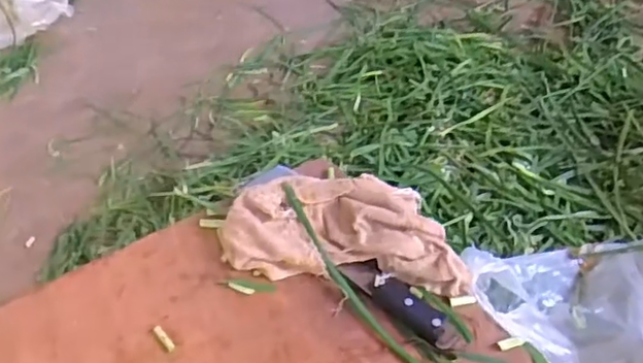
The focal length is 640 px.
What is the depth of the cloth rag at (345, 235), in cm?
63.4
